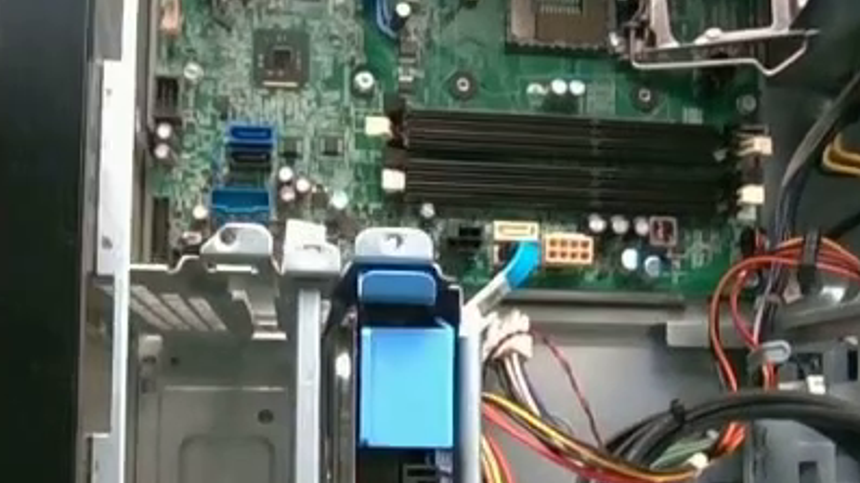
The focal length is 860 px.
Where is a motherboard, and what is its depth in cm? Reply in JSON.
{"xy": [397, 22], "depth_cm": 33.3}
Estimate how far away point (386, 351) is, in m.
0.188
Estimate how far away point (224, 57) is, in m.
0.327
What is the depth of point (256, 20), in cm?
33.0
